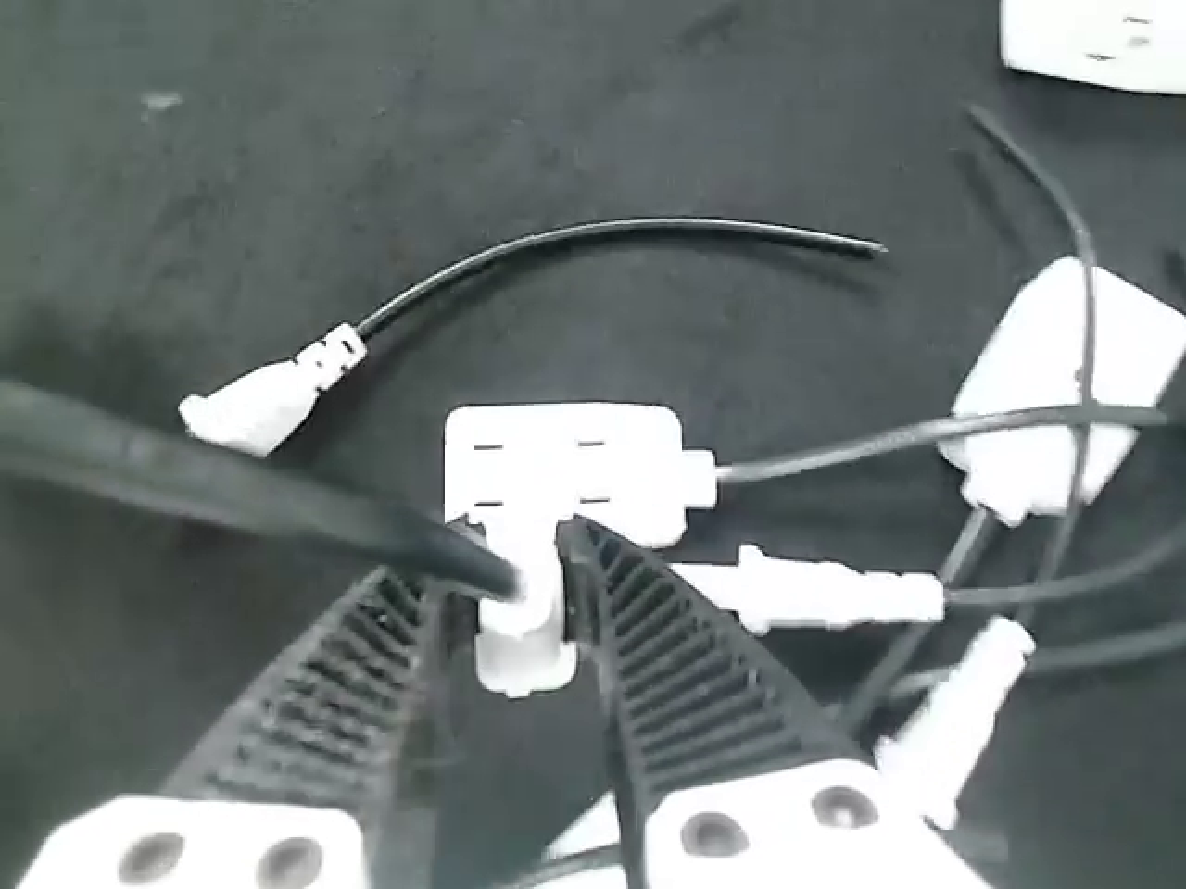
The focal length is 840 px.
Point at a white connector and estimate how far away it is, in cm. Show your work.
Pixel: (249, 415)
Edges: (266, 366), (295, 428)
Size in pixels = sqrt((295 - 266)^2 + (428 - 366)^2) = 68 px
Physical size ≈ 1.5 cm
Depth = focal length * physical size / size in pixels = 840 * 1.5 / 68 = 18.5 cm
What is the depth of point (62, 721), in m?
0.18
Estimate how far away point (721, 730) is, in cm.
8.7
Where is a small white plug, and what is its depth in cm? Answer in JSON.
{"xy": [933, 758], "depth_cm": 16.4}
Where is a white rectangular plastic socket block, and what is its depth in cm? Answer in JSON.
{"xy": [1027, 369], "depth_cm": 18.0}
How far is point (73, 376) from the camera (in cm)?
20.2
